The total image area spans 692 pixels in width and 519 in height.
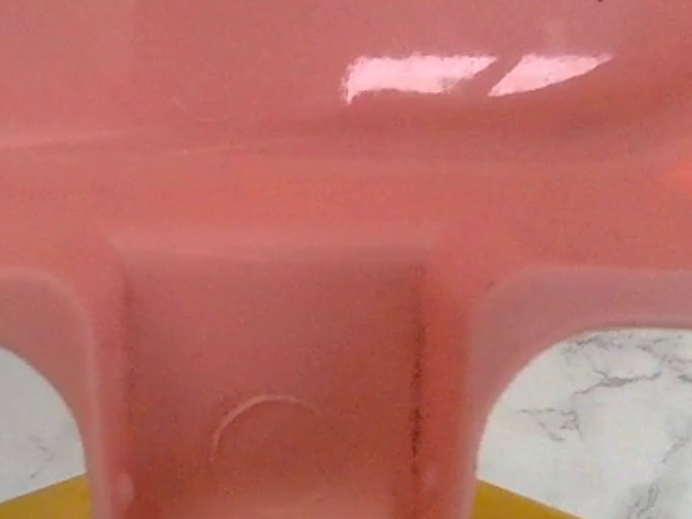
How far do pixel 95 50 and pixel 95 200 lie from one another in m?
0.019

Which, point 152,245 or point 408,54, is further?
point 408,54

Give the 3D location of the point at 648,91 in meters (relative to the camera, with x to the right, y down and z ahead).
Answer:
(0.030, -0.017, 0.077)

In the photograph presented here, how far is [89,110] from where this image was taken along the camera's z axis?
0.238ft

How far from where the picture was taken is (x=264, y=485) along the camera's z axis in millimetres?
55

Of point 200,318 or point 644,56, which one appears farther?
point 644,56

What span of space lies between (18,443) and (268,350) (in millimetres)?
269

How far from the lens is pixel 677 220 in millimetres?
64

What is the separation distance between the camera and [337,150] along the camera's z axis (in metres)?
0.073

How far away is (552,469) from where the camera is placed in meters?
0.343

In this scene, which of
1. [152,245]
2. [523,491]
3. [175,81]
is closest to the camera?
[152,245]

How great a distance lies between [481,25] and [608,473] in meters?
0.317

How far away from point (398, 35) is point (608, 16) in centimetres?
2.1

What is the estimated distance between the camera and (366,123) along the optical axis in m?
0.074

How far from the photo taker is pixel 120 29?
0.234 feet

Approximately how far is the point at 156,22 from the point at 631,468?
1.113 ft

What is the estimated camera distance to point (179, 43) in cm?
7.2

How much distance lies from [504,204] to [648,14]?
2.8cm

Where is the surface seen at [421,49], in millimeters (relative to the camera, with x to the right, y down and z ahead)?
(7, -21, 76)

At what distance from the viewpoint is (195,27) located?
72 millimetres

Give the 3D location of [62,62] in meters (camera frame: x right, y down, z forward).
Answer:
(-0.028, -0.019, 0.071)

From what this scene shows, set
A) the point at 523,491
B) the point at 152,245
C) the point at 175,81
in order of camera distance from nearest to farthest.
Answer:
the point at 152,245 < the point at 175,81 < the point at 523,491
